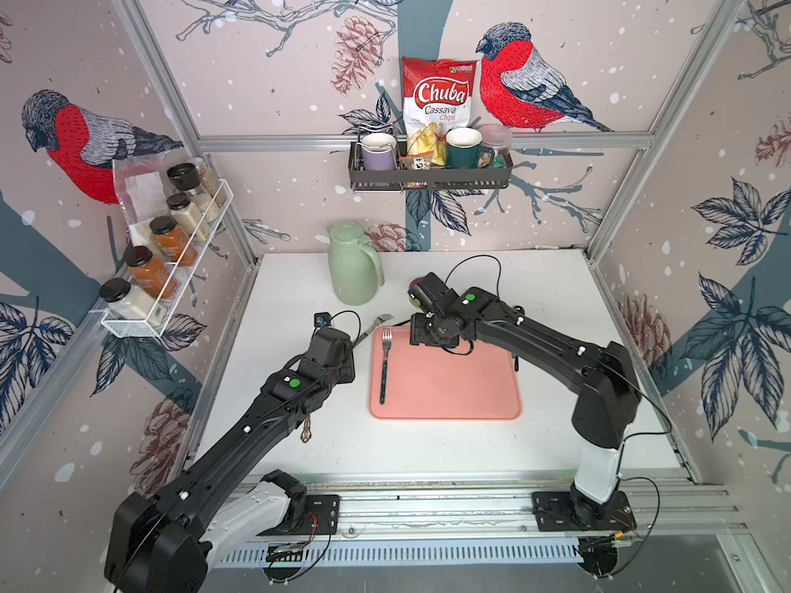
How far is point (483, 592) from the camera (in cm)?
66.8
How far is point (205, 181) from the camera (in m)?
0.858
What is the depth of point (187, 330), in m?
0.933
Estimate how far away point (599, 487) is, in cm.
60.9
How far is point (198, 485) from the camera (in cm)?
42.7
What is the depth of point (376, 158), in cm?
83.1
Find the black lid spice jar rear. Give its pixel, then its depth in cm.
(185, 176), 79.8 cm
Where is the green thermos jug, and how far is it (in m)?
(355, 264), 0.967 m
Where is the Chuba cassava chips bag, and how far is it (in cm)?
(439, 95), 80.6 cm
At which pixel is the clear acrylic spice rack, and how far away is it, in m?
(147, 317), 0.632 m
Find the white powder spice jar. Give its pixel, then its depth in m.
(123, 300), 0.607 m
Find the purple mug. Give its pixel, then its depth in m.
(378, 149), 0.810 m
